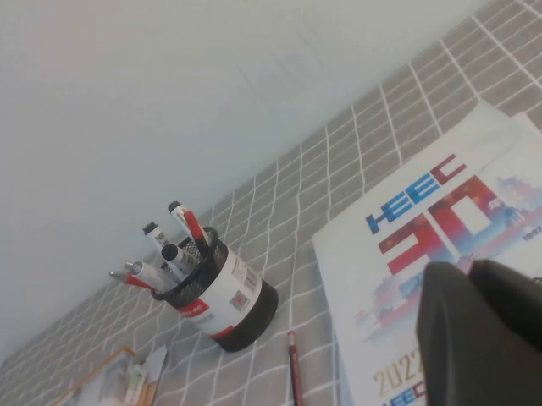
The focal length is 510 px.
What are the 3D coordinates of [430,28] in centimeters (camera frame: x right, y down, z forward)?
(22.9, -24.9, 71.0)

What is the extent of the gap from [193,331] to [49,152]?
17.01 inches

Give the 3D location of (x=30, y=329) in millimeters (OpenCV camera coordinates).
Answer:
(-497, 258, 1099)

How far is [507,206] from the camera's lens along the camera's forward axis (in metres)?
0.37

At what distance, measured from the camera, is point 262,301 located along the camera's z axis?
510mm

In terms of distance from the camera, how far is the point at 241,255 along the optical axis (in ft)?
2.20

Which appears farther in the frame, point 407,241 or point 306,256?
point 306,256

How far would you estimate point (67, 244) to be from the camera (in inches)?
37.93

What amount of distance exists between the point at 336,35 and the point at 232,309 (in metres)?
0.43

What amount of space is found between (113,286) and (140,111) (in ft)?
1.17

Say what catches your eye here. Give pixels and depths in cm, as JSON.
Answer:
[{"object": "HEEC magazine", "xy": [423, 228], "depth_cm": 41.7}, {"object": "white wall", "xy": [168, 101], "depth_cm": 79.3}, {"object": "pencil", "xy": [295, 367], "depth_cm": 42.8}]

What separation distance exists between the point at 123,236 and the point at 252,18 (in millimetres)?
463

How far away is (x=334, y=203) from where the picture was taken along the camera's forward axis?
59.0 centimetres

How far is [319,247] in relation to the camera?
51.0 cm

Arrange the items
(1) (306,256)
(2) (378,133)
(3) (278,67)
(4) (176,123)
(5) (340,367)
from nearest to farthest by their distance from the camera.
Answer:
(5) (340,367) → (1) (306,256) → (2) (378,133) → (3) (278,67) → (4) (176,123)

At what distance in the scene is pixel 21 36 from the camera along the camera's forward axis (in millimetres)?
746

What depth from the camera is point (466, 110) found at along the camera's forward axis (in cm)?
53.4

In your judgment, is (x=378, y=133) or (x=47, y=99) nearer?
(x=378, y=133)
